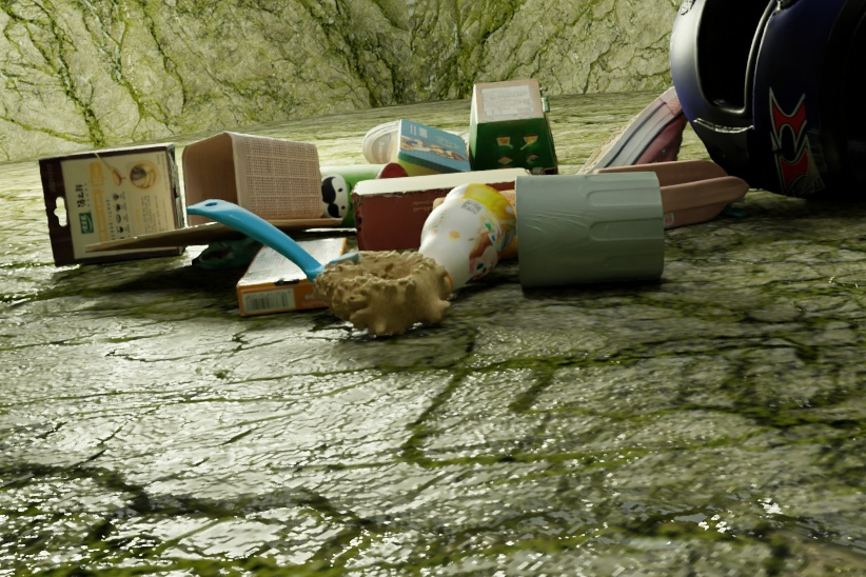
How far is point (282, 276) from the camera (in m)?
0.77
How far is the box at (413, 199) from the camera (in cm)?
89.4
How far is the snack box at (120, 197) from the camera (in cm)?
98.7
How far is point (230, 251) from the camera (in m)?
0.87
